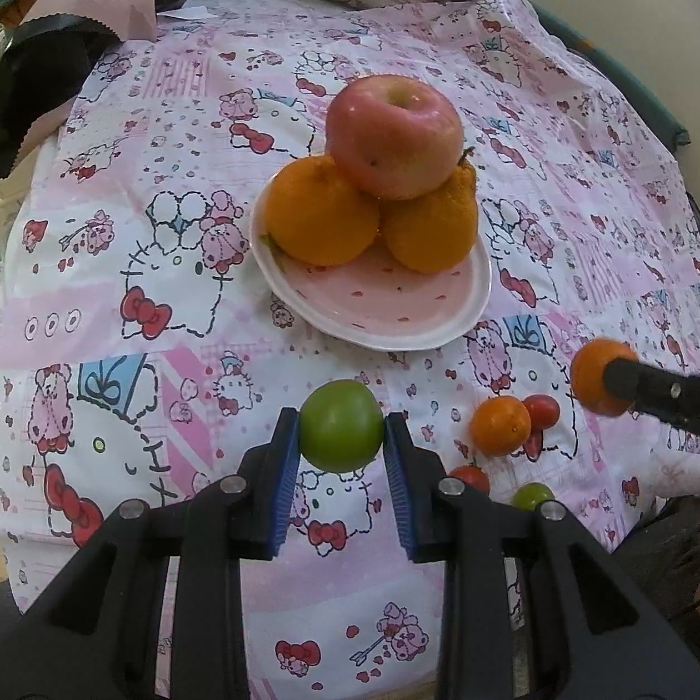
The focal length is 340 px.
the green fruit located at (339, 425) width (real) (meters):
0.029
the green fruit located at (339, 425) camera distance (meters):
0.108
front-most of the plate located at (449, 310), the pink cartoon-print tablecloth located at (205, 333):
pink cartoon-print tablecloth
